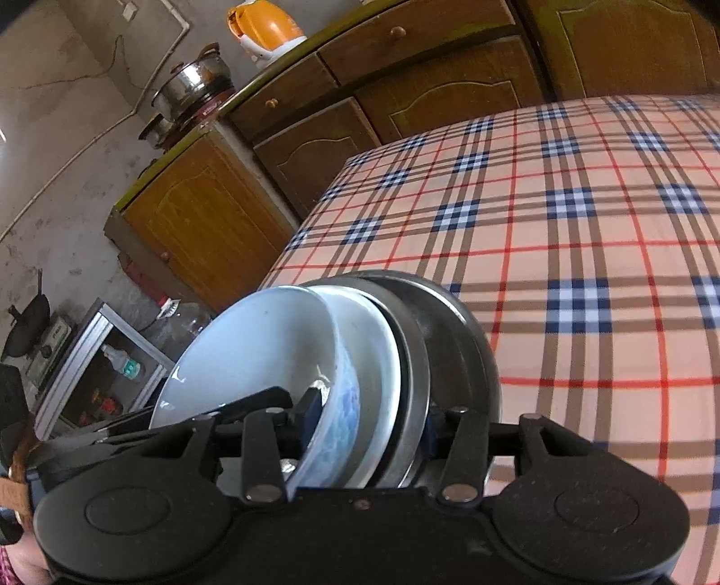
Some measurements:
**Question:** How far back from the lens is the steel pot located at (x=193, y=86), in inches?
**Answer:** 31.0 inches

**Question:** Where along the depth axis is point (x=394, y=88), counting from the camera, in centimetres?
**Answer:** 55.0 centimetres

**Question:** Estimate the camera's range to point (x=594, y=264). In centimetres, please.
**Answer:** 17.3 centimetres

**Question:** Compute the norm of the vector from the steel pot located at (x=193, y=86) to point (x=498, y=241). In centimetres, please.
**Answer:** 108.5 centimetres

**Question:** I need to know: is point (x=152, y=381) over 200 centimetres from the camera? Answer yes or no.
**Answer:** No

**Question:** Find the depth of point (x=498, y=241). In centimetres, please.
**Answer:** 23.0 centimetres

